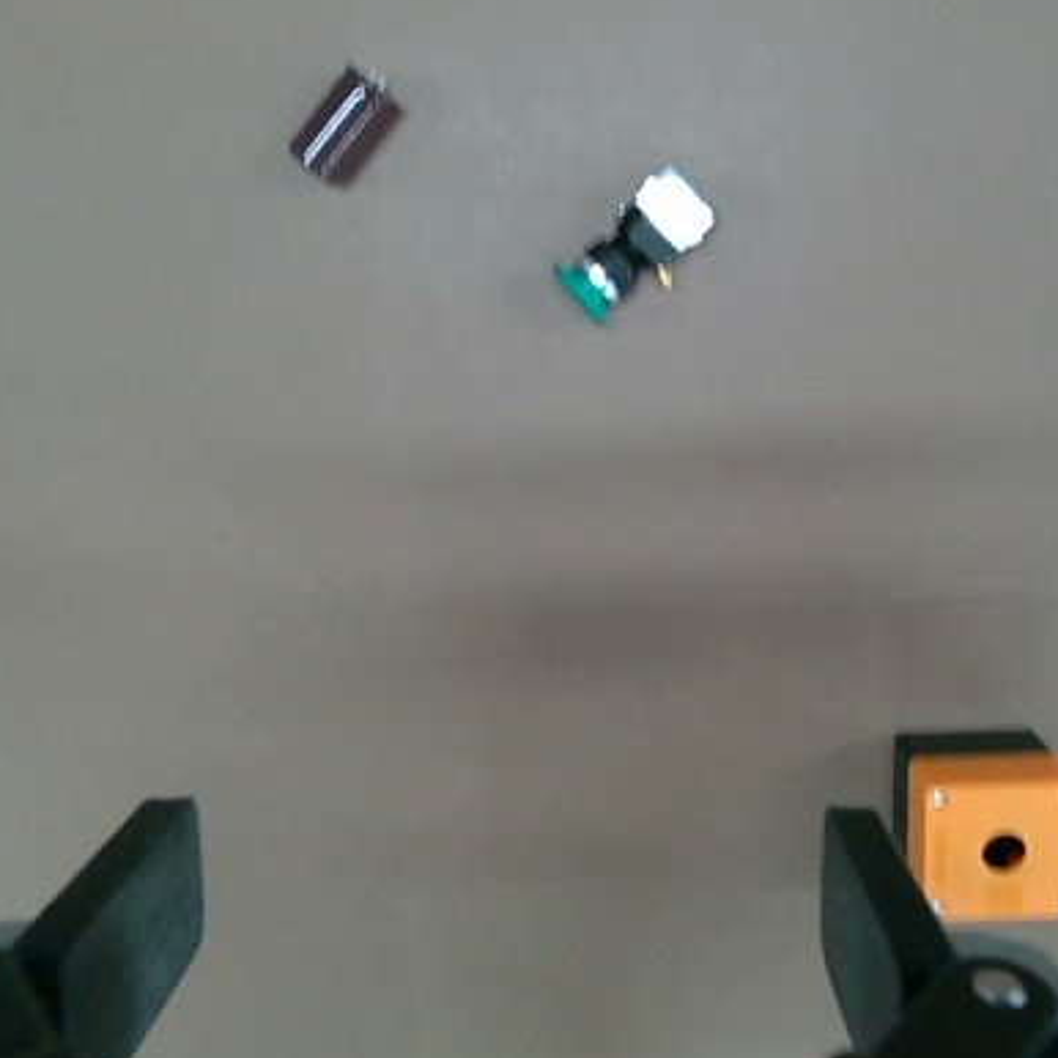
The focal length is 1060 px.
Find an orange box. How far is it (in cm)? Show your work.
Location: (993, 823)
Edges: (990, 733), (990, 922)
Span in the image = 922 - 733 = 189 px
Actual span: about 9.4 cm
Distance = focal length * actual span / span in the image = 1060 * 9.4 / 189 = 52.7 cm
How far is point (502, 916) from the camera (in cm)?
59.5
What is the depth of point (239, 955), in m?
0.60
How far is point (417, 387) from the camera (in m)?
0.55
